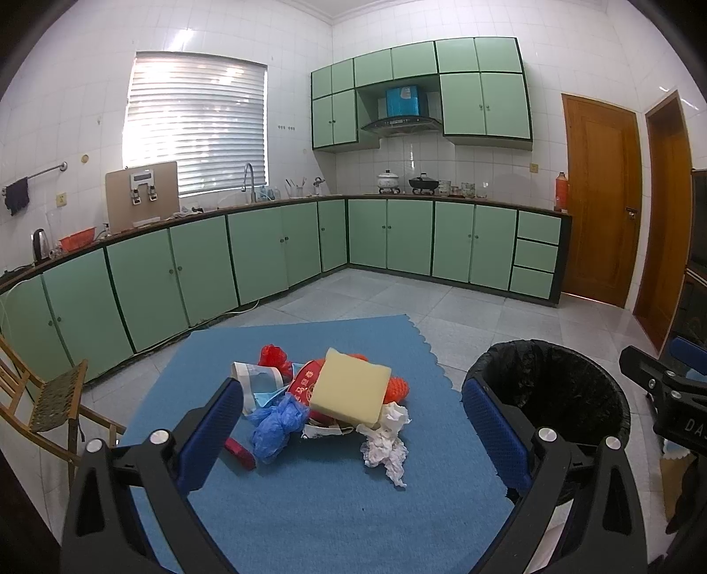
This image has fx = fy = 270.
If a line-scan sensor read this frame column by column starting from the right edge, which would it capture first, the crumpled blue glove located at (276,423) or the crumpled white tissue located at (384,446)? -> The crumpled white tissue.
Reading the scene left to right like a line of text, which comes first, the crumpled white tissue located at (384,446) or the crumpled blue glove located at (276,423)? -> The crumpled blue glove.
